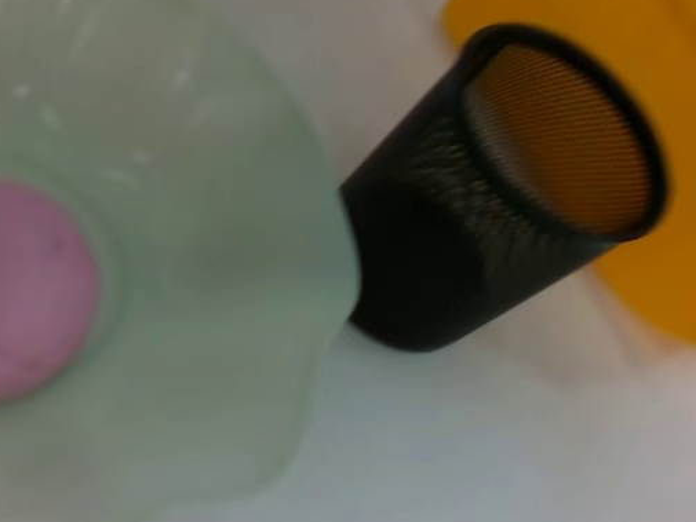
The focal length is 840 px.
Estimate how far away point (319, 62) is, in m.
0.383
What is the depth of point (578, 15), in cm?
36.3
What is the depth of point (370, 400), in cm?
32.1
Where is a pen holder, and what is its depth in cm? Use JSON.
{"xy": [502, 204], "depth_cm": 25.2}
